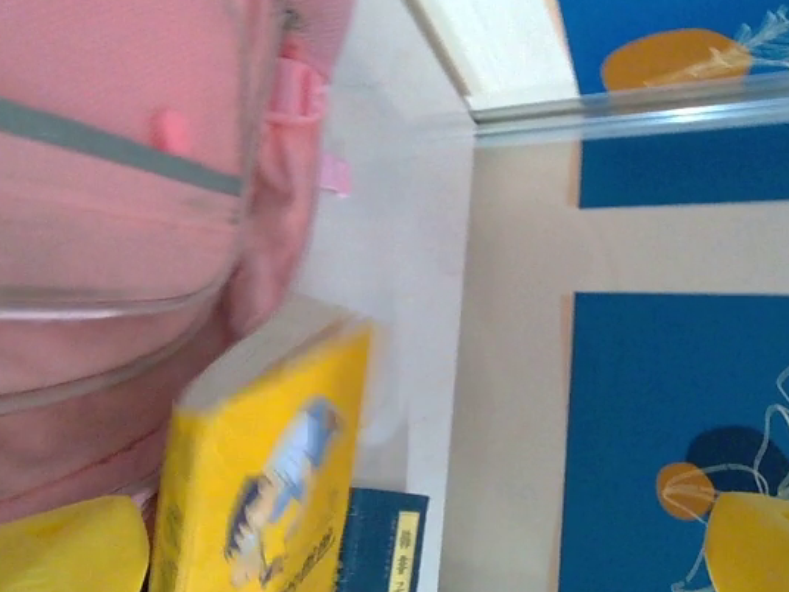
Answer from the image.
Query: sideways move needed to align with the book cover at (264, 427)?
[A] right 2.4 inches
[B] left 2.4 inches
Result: B
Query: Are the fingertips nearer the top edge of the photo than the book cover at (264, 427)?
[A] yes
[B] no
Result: B
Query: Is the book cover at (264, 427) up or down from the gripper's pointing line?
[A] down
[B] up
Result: A
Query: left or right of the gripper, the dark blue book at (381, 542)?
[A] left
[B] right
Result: A
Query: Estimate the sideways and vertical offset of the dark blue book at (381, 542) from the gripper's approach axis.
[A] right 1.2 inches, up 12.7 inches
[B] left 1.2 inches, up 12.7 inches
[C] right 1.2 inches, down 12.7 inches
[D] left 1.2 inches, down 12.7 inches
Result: D
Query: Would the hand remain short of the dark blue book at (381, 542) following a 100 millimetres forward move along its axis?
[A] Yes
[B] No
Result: A
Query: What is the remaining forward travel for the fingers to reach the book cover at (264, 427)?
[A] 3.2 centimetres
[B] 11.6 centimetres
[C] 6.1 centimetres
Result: B
